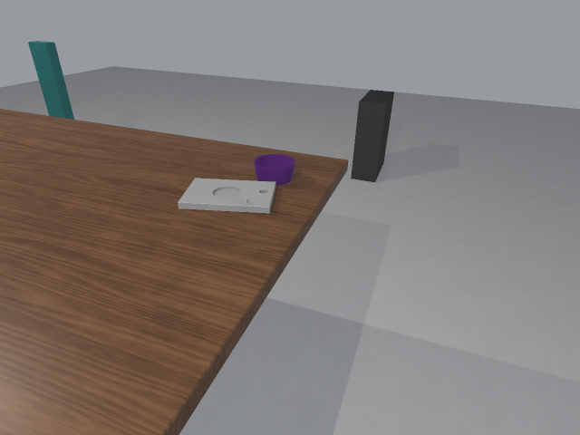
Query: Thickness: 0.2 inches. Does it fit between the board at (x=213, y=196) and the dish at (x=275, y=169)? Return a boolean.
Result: true
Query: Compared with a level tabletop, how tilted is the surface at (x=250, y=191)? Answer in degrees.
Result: 0
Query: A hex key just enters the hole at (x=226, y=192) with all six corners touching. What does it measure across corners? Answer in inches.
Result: 2.1
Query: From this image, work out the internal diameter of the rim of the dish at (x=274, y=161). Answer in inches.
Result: 3.2
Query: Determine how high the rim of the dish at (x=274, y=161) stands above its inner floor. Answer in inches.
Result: 1.3
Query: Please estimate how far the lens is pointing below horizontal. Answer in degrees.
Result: 30
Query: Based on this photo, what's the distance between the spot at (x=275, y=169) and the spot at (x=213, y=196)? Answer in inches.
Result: 5.6
